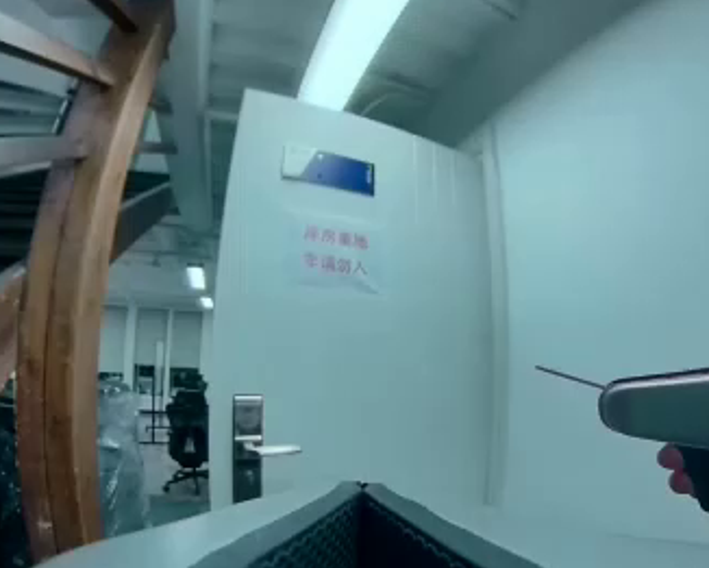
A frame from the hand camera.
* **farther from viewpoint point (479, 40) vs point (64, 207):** point (479, 40)
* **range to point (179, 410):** 115.5 inches
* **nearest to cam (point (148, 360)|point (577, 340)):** point (577, 340)
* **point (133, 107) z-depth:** 30.1 inches
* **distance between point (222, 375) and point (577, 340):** 36.2 inches
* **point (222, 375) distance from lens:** 28.4 inches
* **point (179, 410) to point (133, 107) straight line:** 119.1 inches
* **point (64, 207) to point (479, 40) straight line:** 62.7 inches
